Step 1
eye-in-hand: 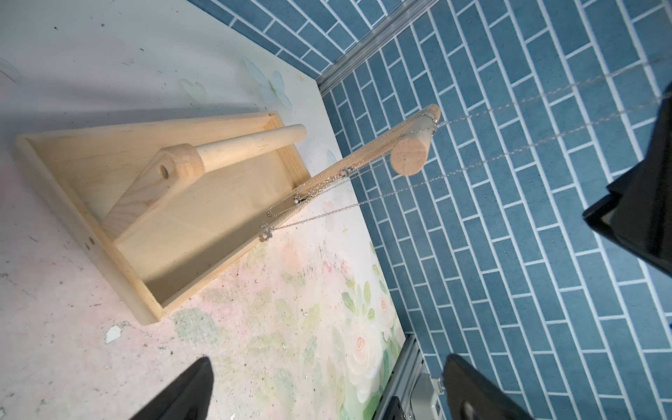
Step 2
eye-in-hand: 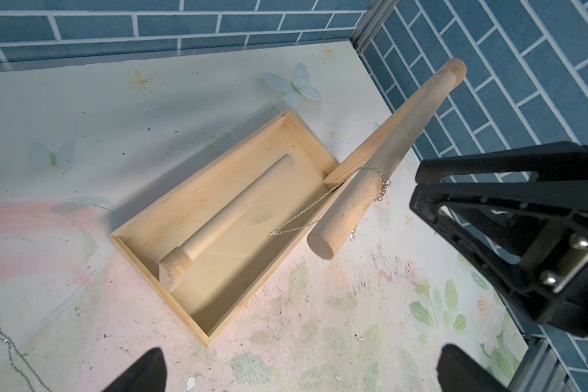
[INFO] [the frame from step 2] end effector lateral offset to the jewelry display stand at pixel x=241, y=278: 7.8 centimetres left
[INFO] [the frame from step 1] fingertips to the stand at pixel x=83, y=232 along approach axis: 9.3 centimetres
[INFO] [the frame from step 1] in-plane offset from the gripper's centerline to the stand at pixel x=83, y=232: 18.3 centimetres left, then 0.4 centimetres up
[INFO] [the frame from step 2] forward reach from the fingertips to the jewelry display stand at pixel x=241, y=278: 21.0 centimetres
